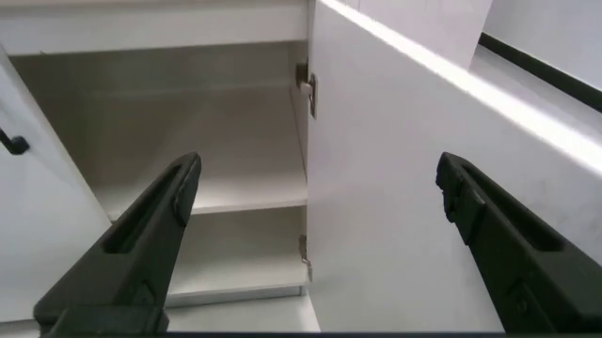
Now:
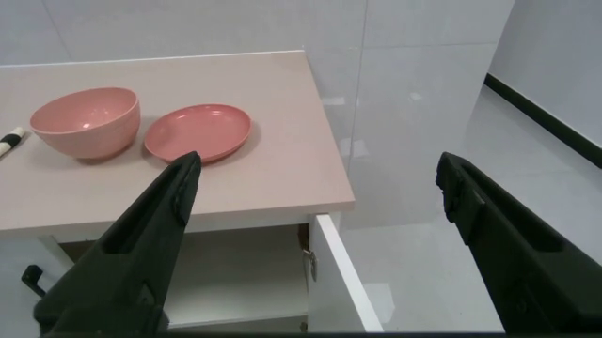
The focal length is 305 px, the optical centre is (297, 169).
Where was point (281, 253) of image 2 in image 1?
[277, 151]
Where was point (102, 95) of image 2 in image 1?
out of view
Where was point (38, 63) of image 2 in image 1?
out of view
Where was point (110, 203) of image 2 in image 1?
out of view
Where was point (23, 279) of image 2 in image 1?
out of view
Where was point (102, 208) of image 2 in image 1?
out of view
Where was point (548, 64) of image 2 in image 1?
[553, 16]
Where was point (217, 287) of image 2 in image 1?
[205, 180]
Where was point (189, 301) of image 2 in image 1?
hidden
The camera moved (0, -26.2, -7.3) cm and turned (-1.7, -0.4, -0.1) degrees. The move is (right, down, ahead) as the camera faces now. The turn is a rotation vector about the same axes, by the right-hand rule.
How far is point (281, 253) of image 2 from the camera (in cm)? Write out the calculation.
Same point in image 1: (277, 151)
Lens distortion: small
Corrected for the turn = (277, 151) rotated by (1.7, 0.4, 0.1) degrees = (279, 142)
Disparity in y = 142 − 253 = -111 px
Pixels from centre = 142 − 169 = -27 px
Depth = (focal length × move down − pixels from centre × move ahead) ÷ disparity = (305 × (-26.2) − (-27) × (-7.3)) ÷ (-111) = (-7991 − 197.1) ÷ (-111) = -8188.1 ÷ (-111) = 73.8 cm
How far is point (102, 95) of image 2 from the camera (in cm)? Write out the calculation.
Same point in image 1: out of view, so can't triangulate
Estimated depth ≈ 50.3 cm
